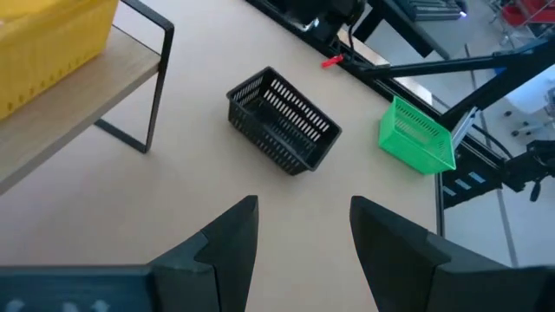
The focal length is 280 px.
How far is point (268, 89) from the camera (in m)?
0.47
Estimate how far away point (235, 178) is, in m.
0.39
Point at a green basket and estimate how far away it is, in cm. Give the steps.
Pixel: (419, 150)
Opposite edges: (382, 118), (455, 163)
Size in the image = √((455 - 382)² + (163 - 118)²) = 86 px
Actual size ≈ 16.3 cm
Distance = focal length × actual size / size in the image = 280 × 16.3 / 86 = 53.1 cm
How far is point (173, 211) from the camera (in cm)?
32.9
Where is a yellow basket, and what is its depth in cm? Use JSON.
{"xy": [53, 38], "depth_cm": 15.7}
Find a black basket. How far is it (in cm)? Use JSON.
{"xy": [274, 115], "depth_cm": 47.3}
